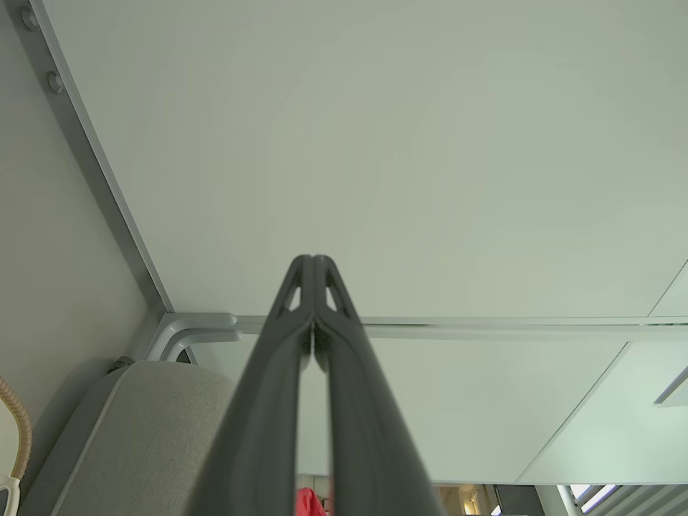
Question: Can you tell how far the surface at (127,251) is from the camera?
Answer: 770 mm

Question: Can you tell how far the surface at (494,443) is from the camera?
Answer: 1269 mm

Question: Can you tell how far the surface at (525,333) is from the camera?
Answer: 875 mm

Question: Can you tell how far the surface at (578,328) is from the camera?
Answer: 866 mm

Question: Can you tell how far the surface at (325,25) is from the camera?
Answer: 464 mm

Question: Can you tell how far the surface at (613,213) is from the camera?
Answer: 658 mm

